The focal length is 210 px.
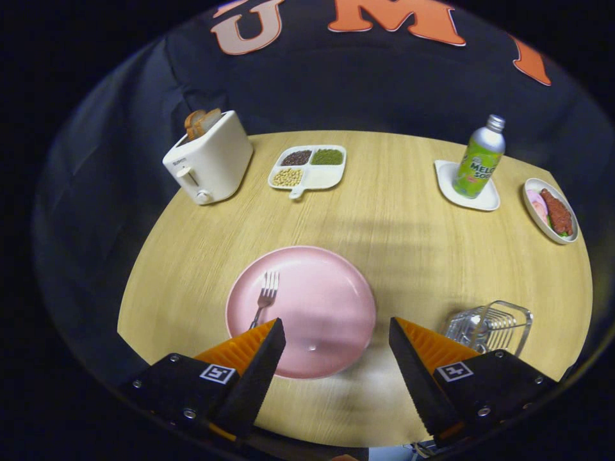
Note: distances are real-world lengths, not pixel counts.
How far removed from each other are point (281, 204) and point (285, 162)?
0.467ft

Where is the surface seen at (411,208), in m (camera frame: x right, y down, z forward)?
(0.179, -0.046, 0.331)

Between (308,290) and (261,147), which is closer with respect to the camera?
(308,290)

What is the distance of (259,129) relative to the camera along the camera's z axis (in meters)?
0.759

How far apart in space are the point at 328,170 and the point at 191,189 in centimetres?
29.1

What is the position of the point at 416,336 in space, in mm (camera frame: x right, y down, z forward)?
(62, 72, 96)

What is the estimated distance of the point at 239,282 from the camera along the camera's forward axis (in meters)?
0.279

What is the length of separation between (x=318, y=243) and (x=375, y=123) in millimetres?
520

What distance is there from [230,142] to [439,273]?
0.486m

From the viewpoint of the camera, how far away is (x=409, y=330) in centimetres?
10.5

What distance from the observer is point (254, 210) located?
40.7 cm

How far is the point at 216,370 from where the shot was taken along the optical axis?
6.5 centimetres

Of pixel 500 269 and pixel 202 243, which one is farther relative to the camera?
pixel 202 243

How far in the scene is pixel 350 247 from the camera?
309 mm

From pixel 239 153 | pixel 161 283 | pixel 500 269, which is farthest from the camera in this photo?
pixel 239 153

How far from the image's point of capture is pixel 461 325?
182 mm

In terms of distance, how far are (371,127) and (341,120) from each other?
10.3 centimetres

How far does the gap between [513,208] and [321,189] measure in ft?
1.377

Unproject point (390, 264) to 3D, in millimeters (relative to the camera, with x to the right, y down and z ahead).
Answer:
(116, 55, 277)

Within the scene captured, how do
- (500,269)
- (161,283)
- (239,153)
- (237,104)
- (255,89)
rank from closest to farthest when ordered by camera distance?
1. (500,269)
2. (161,283)
3. (239,153)
4. (255,89)
5. (237,104)

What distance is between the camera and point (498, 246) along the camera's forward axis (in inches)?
9.54

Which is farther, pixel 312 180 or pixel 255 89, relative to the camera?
pixel 255 89

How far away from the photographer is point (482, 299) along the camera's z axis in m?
0.203
